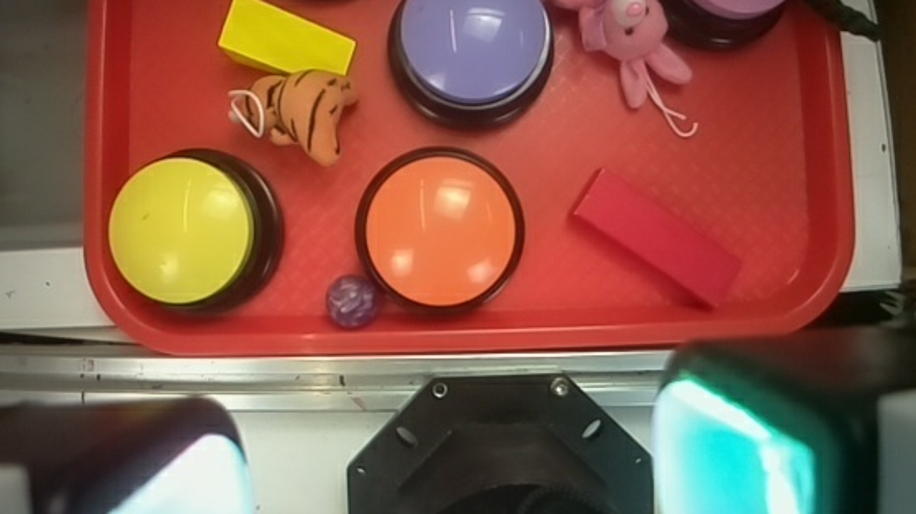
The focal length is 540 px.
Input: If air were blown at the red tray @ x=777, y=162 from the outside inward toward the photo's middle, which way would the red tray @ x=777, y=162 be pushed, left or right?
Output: left
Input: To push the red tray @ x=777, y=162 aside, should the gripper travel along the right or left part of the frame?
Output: right
